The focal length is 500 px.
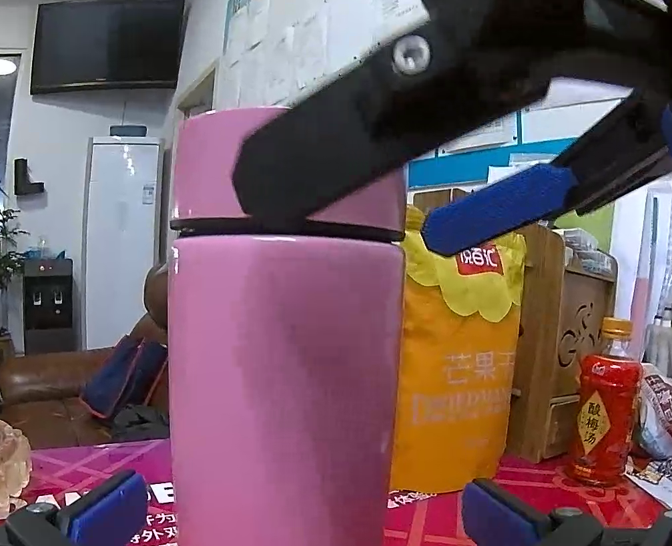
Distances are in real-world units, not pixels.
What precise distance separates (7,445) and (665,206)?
34.98 inches

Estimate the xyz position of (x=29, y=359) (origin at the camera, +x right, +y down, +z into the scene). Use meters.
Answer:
(-1.539, 0.383, 2.145)

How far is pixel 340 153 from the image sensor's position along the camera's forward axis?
0.254ft

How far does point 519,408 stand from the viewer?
512 millimetres

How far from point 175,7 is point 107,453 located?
3.938 m

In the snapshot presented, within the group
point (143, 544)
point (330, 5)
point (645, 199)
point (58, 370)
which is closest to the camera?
point (143, 544)

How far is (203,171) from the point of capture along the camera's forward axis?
4.69 inches

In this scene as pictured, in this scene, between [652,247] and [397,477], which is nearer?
[397,477]

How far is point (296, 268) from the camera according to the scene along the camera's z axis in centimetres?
11.6

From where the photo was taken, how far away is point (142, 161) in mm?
3431

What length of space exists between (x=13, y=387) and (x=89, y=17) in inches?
116.49

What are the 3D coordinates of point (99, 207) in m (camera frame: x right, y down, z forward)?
(-1.681, -0.523, 3.302)

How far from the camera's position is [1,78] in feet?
10.174

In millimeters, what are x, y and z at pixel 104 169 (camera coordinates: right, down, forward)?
(-1658, -802, 3316)

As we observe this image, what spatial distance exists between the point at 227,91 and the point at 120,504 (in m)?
2.625

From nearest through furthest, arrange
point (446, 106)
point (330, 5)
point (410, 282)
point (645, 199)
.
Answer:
1. point (446, 106)
2. point (410, 282)
3. point (645, 199)
4. point (330, 5)

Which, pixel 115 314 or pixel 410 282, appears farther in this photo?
pixel 115 314

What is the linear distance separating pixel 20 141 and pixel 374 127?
4036 millimetres

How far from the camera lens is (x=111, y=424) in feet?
5.366

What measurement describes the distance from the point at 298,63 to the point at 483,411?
1644 millimetres

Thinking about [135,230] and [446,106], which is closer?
[446,106]

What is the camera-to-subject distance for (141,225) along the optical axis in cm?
342.0

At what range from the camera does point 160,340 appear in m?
2.010
